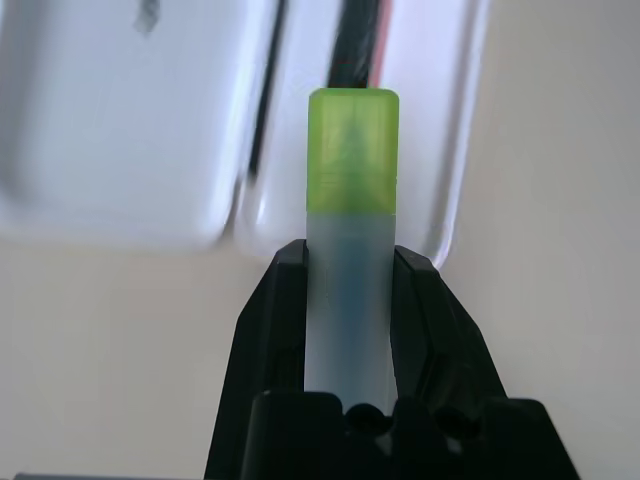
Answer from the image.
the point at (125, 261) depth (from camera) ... 0.191 meters
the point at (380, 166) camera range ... 0.103 meters
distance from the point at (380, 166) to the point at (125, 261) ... 0.144 meters
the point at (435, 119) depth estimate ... 0.155 meters
